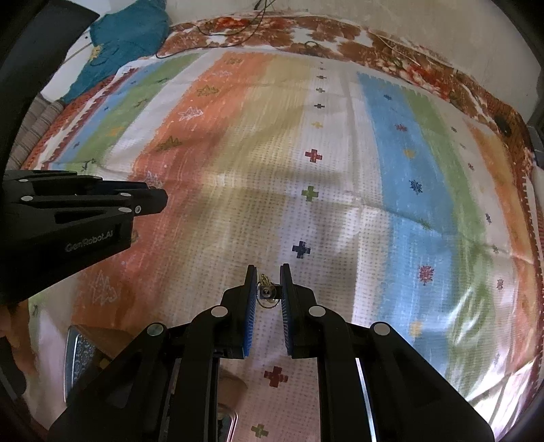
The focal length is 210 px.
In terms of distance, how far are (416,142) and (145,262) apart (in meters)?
0.393

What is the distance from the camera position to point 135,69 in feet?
1.294

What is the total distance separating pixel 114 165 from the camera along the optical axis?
8.75 inches

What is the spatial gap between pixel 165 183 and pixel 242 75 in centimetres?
25.6

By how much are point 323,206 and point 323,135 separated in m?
0.104

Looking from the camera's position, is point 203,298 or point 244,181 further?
point 244,181

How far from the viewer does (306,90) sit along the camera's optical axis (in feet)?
0.958

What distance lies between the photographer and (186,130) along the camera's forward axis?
248mm

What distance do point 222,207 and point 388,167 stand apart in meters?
0.199

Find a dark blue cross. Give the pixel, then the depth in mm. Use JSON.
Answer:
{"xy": [301, 250], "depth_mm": 179}

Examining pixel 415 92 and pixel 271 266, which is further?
pixel 415 92

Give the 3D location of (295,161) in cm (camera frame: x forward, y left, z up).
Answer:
(21.9, -2.6, 6.6)

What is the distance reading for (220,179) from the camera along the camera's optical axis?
0.690 ft

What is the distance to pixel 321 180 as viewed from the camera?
20.7cm

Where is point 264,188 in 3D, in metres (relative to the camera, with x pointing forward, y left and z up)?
(0.204, 0.007, 0.033)

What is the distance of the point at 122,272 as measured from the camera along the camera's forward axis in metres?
0.166

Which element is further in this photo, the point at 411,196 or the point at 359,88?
the point at 359,88

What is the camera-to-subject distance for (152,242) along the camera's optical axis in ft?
0.601
